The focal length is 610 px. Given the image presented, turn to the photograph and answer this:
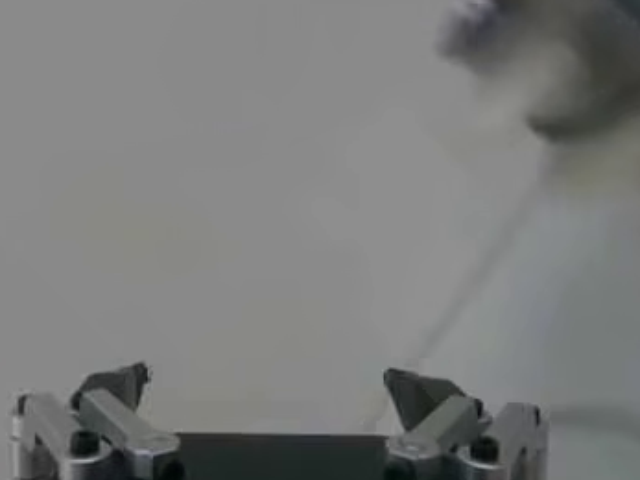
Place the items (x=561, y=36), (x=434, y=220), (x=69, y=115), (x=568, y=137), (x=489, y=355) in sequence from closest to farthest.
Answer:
1. (x=561, y=36)
2. (x=568, y=137)
3. (x=489, y=355)
4. (x=69, y=115)
5. (x=434, y=220)

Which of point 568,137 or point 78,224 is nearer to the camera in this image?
point 568,137

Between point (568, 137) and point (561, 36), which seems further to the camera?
point (568, 137)

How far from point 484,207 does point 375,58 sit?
0.204 m

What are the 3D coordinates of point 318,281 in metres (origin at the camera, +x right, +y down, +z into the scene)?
(-0.004, 0.046, 0.686)

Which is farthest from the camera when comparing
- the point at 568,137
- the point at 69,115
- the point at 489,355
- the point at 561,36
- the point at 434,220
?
the point at 434,220

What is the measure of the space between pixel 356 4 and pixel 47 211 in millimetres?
407

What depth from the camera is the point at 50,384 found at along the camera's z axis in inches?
26.01

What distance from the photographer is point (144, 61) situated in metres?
0.636

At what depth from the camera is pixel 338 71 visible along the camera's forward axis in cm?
66.4

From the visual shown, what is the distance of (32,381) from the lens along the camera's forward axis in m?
0.658

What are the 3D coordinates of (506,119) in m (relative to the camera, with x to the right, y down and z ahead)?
(0.089, -0.059, 0.306)

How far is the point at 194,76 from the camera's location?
64.5 cm

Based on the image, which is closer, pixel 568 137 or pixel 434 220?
pixel 568 137

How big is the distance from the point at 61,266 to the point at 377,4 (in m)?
0.450

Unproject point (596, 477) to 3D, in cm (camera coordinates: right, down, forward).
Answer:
(16.9, 14.6, 39.8)

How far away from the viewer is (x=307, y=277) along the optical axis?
68.4 cm

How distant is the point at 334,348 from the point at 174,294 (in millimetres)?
191

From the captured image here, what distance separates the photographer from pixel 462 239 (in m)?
0.700

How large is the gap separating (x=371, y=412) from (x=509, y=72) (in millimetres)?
480

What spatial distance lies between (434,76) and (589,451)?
41.2 cm

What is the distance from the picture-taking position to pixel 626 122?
1.028ft

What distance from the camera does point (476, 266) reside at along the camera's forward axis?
691mm
